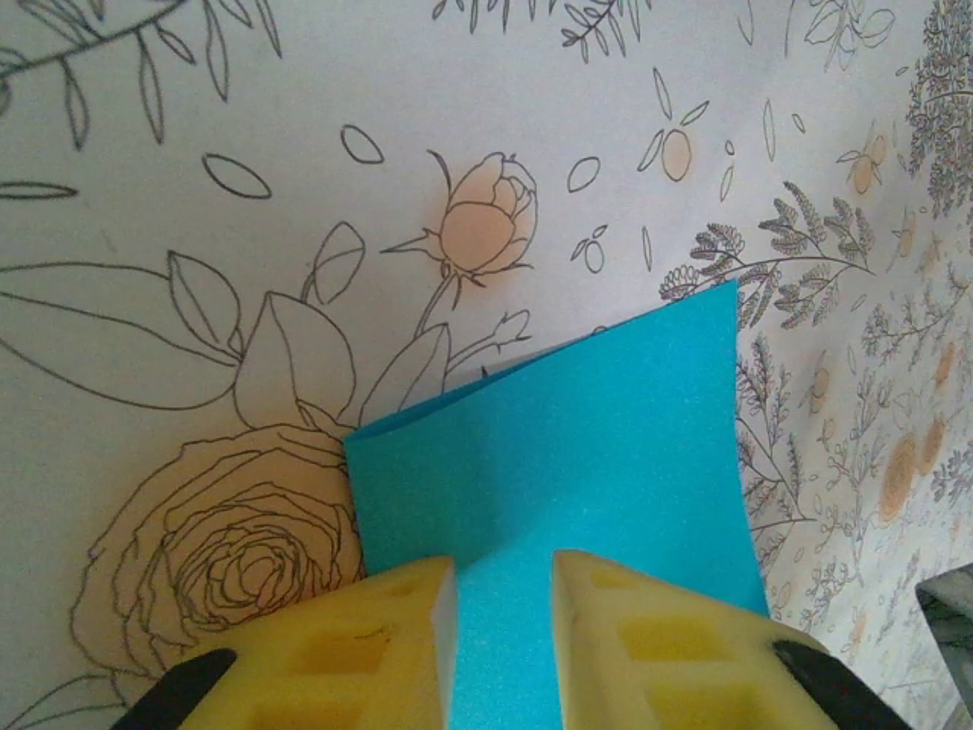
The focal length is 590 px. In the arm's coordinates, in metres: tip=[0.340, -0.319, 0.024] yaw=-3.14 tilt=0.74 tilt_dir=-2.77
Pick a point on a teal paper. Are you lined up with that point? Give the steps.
Teal paper: at (596, 447)
Where the gripper would land if lowered straight down: (481, 569)
Error right in the picture ≈ 0.027 m
Error up in the picture ≈ 0.015 m
Picture right, in the arm's axes = (cos(yaw), sin(yaw)) = (cos(-3.14), sin(-3.14)) = (-1.000, -0.002)
Picture up, in the arm's axes = (-sin(yaw), cos(yaw)) = (0.002, -1.000)
Move = error right × picture right + error up × picture up = 0.027 × (-1.000, -0.002) + 0.015 × (0.002, -1.000) = (-0.027, -0.015) m
Target = tip + move = (0.340, -0.319) + (-0.027, -0.015) = (0.313, -0.334) m
Distance to move = √((-0.027)² + (-0.015)²) = 0.031 m
Lined up (within 0.02 m)? 0.031 ≥ 0.02, so no
